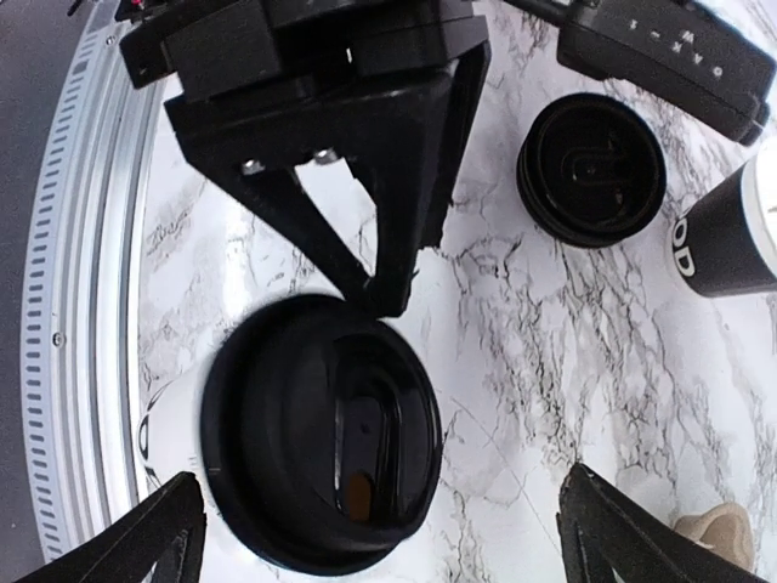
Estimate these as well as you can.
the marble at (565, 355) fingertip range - 7.3 inches
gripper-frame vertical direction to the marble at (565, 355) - down
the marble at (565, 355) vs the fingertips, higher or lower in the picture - higher
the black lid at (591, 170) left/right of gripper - right
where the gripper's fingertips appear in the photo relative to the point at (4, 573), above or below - above
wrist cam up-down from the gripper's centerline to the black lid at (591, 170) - 2.1 inches up
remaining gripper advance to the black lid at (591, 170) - 6.7 inches
